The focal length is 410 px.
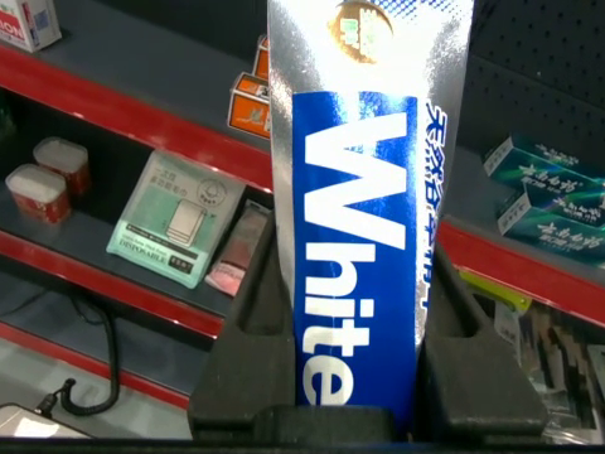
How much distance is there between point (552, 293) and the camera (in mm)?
430

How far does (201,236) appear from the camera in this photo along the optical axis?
74.6 cm

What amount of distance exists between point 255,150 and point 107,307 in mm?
858

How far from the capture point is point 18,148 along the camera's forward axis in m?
0.838

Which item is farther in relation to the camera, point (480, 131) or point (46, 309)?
point (46, 309)

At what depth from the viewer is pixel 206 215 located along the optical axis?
753 mm

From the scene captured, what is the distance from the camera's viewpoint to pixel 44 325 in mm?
1019

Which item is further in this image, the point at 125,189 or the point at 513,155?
the point at 125,189

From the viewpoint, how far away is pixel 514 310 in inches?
31.02

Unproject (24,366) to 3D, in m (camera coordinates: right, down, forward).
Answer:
(-0.699, 0.350, 1.038)

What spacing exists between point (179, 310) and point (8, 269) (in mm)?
634

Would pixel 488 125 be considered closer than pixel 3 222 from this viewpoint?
Yes

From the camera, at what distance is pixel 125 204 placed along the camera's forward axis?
2.709ft

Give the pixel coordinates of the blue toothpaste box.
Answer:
(361, 188)

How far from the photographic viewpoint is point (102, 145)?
2.894 ft

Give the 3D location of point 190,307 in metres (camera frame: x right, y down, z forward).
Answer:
(-0.200, 0.143, 0.737)

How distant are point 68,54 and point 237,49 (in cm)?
18.8

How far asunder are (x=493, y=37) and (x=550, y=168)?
22.8 cm
